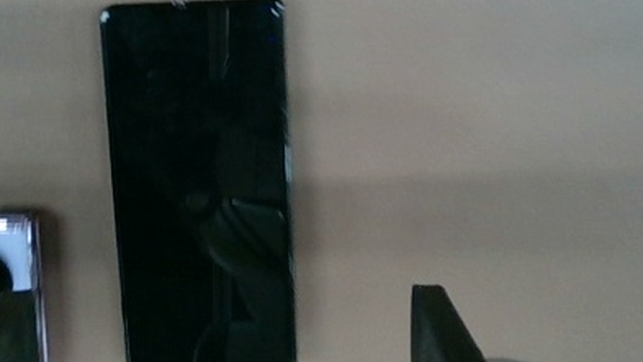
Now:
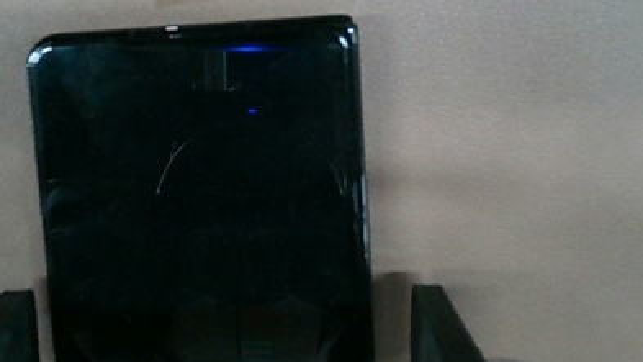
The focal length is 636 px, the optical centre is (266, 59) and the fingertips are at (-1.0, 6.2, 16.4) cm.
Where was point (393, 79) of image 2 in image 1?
[308, 36]
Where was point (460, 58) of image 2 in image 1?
[347, 24]
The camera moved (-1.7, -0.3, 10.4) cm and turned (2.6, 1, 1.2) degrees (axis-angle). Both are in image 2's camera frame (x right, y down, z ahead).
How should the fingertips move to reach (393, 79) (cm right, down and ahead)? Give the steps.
Match in image 1: (308, 36)
Lens distortion: small
Corrected for the turn = (308, 36) rotated by (-2.6, -1, -1.2) degrees = (297, 64)
Shift in x = 297 - 393 = -96 px
Pixels from centre = 297 - 266 = 31 px
Depth = (focal length · move right - pixels from centre · move ahead) / shift = (636 · (-1.7) - 31 · 10.4) / (-96) = (-1081.2 - 322.4) / (-96) = -1403.6 / (-96) = 14.6 cm
Right of the camera = (x - centre x) · depth / focal length = (393 - 266) · 14.6 / 636 = 2.9 cm
Down from the camera = (y - centre y) · depth / focal length = (79 - 59) · 14.6 / 636 = 0.5 cm
From the fingertips = (right, down, depth) - fingertips = (2.9, 0.5, 14.6) - (-1.0, 6.2, 16.4) = (3.9, -5.7, -1.8) cm
Would the fingertips close on that exact spot? no
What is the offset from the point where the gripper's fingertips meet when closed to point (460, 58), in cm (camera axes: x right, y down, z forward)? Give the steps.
Match in image 1: (347, 24)
Lens distortion: small
Corrected for the turn = (347, 24) rotated by (-2.6, -1, -1.2) degrees = (335, 51)
Shift in x = 335 - 460 = -125 px
Pixels from centre = 335 - 266 = 69 px
Depth = (focal length · move right - pixels from centre · move ahead) / shift = (636 · (-1.7) - 69 · 10.4) / (-125) = (-1081.2 - 717.6) / (-125) = -1798.8 / (-125) = 14.4 cm
Right of the camera = (x - centre x) · depth / focal length = (460 - 266) · 14.4 / 636 = 4.4 cm
Down from the camera = (y - centre y) · depth / focal length = (58 - 59) · 14.4 / 636 = 0.0 cm
From the fingertips = (right, down, depth) - fingertips = (4.4, 0.0, 14.4) - (-1.0, 6.2, 16.4) = (5.4, -6.2, -2.0) cm
Would the fingertips close on that exact spot? no
